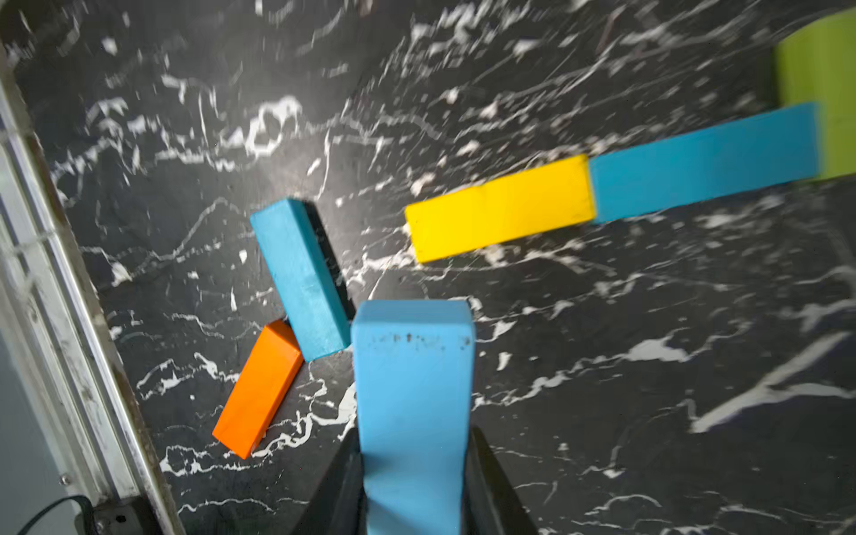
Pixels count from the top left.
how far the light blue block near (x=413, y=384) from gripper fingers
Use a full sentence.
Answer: The light blue block near (x=413, y=384) sits 4.0cm from the gripper's fingertips.
